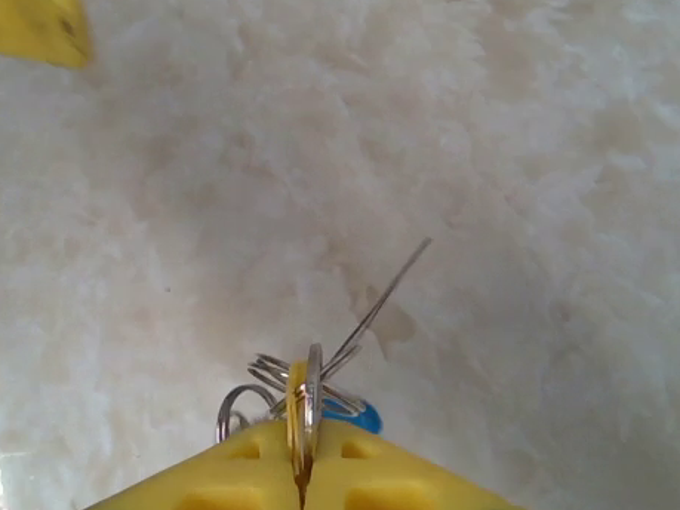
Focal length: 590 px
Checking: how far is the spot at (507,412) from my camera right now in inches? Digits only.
13.1
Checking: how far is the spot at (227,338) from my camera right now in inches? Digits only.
13.0
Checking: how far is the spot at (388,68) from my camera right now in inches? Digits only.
16.3
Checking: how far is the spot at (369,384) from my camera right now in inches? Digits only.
13.0
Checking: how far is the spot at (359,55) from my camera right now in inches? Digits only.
16.4
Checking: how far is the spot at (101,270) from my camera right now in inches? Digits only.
13.3
